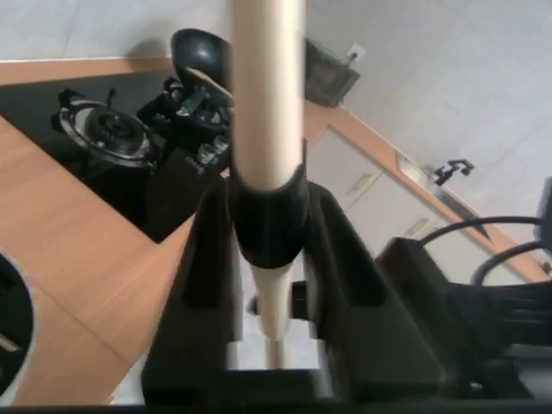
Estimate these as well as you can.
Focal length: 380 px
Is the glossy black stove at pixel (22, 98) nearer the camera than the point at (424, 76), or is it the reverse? the glossy black stove at pixel (22, 98)
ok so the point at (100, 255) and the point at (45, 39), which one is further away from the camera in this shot the point at (45, 39)
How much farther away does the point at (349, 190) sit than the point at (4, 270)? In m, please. 1.646 m
